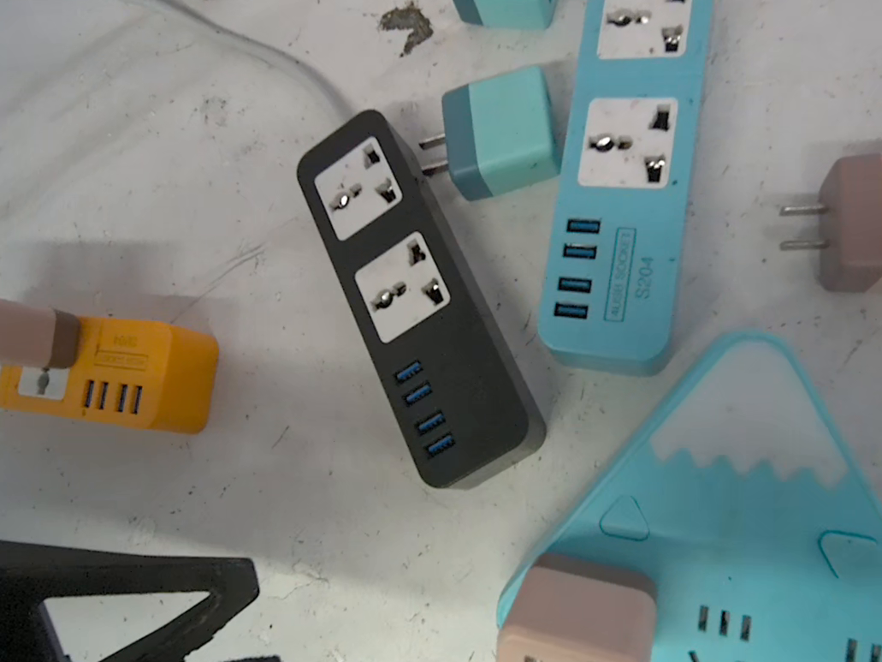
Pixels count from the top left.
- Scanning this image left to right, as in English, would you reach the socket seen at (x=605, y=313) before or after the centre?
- After
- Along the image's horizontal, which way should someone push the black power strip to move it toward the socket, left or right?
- Right
